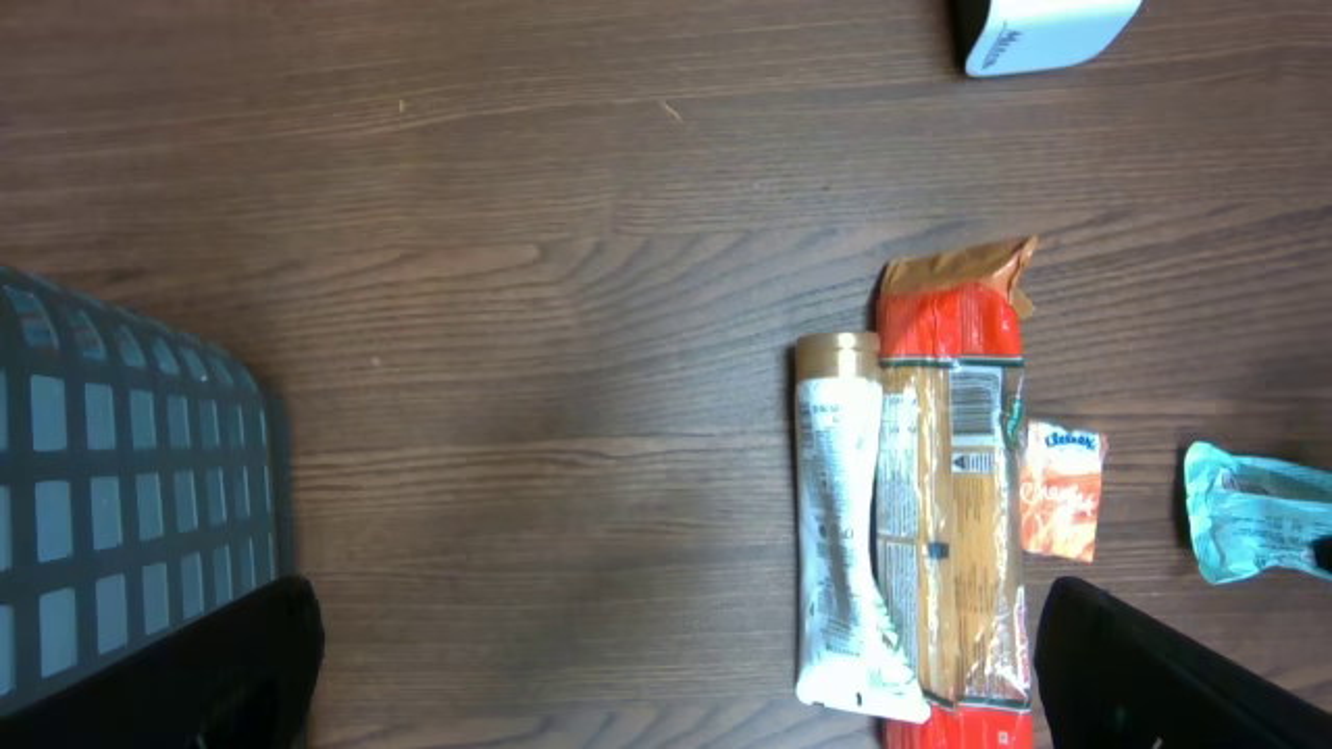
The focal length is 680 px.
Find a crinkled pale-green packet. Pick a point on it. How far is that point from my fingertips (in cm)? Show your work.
Where the fingertips would meet: pixel (661, 616), depth ≈ 9.5 cm
Crinkled pale-green packet: pixel (1260, 498), depth ≈ 39.2 cm
Ahead = object depth - fingertip depth = 39.2 - 9.5 = 29.7 cm
Right of the fingertips ≈ 34.7 cm
Down from the fingertips ≈ 3.7 cm
Straight-line distance = sqrt(ahead^2 + right^2 + down^2) = sqrt(29.7^2 + 34.7^2 + 3.7^2) = 45.8 cm
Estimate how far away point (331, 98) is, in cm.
43.4
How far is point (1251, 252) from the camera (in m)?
0.42
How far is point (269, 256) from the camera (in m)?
0.42
